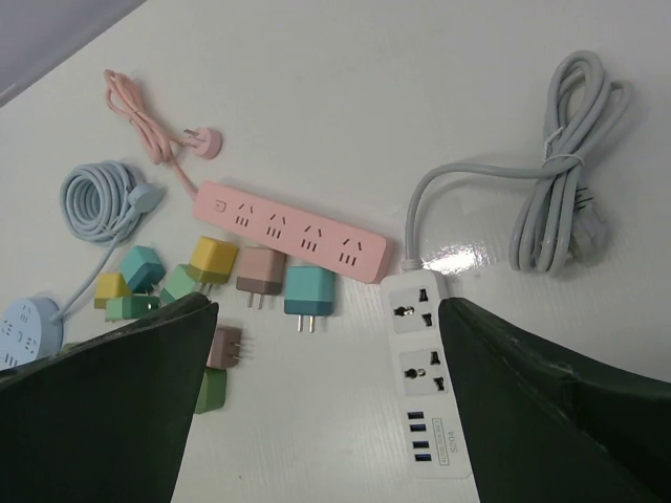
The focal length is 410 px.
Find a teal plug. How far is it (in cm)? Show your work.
Position in the image: (309, 294)
Opposite edges: (284, 297), (334, 299)
Apparent size = sqrt((334 - 284)^2 + (299 - 297)^2) = 50 px
Real size: about 4.8 cm
Depth = focal length * real size / apparent size = 410 * 4.8 / 50 = 39.4 cm
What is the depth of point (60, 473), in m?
0.067
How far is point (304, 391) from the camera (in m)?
0.398
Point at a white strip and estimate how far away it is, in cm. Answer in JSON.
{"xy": [425, 367], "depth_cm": 32.3}
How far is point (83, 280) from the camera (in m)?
0.567
